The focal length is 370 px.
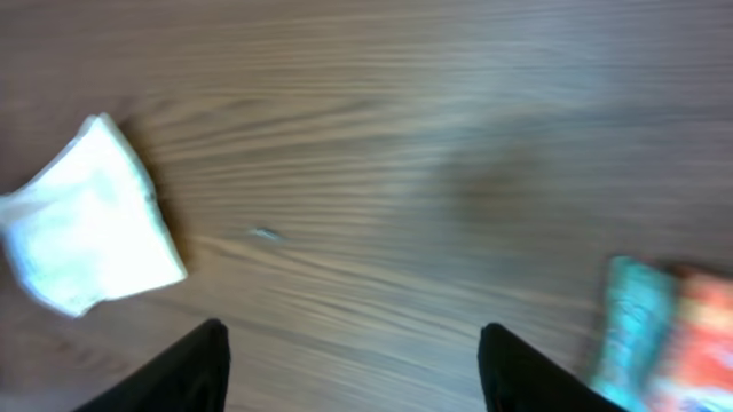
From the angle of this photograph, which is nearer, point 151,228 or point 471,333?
point 471,333

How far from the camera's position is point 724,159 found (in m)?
0.19

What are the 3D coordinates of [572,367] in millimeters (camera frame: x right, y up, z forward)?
(136, -107, 240)

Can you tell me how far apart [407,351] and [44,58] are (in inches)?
17.50

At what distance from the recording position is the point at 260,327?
1.077 feet

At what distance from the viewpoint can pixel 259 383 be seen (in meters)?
0.34

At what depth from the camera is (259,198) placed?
11.97 inches

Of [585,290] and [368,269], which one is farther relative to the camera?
[368,269]

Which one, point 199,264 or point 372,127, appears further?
point 199,264

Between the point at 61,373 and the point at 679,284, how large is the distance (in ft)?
2.06

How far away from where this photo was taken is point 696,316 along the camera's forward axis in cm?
17.3

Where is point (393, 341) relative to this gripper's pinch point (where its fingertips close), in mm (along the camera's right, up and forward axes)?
(23, -70, 189)

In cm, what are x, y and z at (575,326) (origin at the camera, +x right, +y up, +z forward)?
(13.5, -7.8, 23.5)

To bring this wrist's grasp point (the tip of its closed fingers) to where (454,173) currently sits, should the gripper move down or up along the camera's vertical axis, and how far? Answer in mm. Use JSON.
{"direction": "up", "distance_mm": 55}

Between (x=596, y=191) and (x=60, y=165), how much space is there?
0.44 m

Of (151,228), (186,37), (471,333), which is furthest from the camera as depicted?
(151,228)

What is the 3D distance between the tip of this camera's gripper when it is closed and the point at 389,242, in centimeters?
17.6

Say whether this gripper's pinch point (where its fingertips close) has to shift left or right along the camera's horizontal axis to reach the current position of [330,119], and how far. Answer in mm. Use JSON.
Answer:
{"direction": "left", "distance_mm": 24}

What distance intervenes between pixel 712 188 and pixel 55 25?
1.750ft

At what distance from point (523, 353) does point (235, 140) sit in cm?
27.8

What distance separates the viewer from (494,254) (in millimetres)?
245

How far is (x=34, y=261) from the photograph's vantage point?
36.8cm

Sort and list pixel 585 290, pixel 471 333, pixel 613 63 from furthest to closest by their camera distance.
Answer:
pixel 471 333, pixel 585 290, pixel 613 63

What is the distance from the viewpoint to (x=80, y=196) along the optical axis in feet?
1.12

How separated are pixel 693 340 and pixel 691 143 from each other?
10.2 centimetres

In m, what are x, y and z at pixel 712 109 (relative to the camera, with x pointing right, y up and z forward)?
(0.182, 0.050, 0.192)

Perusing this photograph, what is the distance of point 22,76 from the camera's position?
0.38 metres
